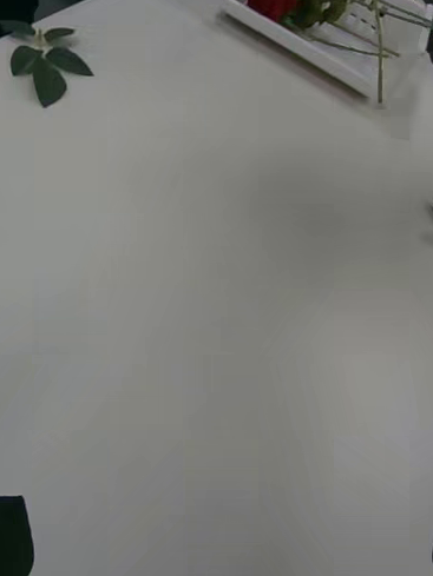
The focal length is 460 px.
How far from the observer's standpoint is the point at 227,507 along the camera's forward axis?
353 millimetres

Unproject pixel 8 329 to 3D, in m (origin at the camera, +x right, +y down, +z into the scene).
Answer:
(-0.165, 0.033, 0.375)

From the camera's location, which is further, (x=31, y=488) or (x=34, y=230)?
(x=34, y=230)

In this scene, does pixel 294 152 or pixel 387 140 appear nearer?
pixel 294 152

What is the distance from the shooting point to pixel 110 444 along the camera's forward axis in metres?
0.352

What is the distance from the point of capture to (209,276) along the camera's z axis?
0.470 metres

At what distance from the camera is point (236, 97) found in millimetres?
671

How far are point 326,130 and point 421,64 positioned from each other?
1.623ft

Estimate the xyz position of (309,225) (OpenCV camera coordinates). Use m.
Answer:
(0.115, -0.077, 0.566)

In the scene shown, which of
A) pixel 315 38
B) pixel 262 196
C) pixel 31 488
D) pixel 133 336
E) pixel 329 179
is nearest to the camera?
pixel 31 488

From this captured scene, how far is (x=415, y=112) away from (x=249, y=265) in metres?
0.582

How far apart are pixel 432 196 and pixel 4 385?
2.117 ft

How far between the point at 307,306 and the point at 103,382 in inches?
8.92

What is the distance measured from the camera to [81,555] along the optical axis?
1.010ft

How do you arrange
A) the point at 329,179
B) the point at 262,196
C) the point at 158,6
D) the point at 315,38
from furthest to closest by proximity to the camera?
the point at 315,38 → the point at 158,6 → the point at 329,179 → the point at 262,196

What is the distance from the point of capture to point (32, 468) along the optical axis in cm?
32.7

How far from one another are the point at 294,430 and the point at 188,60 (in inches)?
21.77

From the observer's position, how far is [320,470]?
1.293ft

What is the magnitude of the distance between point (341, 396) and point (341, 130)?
45.9 cm

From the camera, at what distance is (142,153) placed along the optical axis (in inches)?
21.16

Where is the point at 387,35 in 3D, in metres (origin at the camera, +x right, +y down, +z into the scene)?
(0.347, -0.514, 0.908)

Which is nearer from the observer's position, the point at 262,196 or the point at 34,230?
the point at 34,230

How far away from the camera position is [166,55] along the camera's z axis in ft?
2.201
